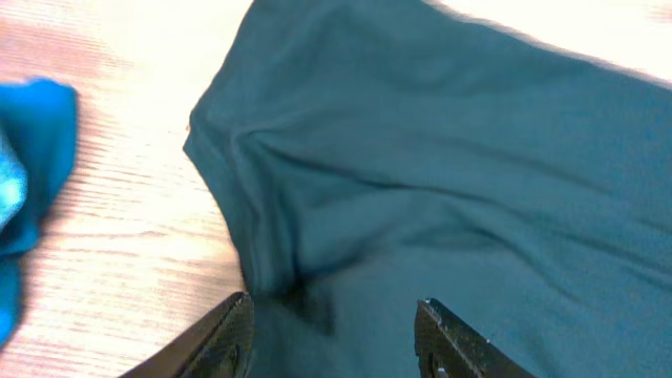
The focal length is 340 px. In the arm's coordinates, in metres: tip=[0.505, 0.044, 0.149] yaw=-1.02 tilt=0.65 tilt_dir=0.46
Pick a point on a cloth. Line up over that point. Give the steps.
Cloth: pixel (433, 162)
Where the gripper would land: (321, 278)
Error right in the image ≈ 0.079 m
Error up in the image ≈ 0.082 m
Image right, in the arm's axes = (cos(yaw), sin(yaw)) = (cos(-1.02), sin(-1.02)) = (0.523, -0.852)
Image up, in the arm's axes = (-sin(yaw), cos(yaw)) = (0.852, 0.523)
Move = error right × image right + error up × image up = 0.079 × (0.523, -0.852) + 0.082 × (0.852, 0.523) = (0.111, -0.024) m
Target = tip + move = (0.505, 0.044) + (0.111, -0.024) = (0.616, 0.020) m
Length of the move = √(0.111² + (-0.024)²) = 0.114 m
Lined up already (within 0.02 m)? 0.114 ≥ 0.02, so no
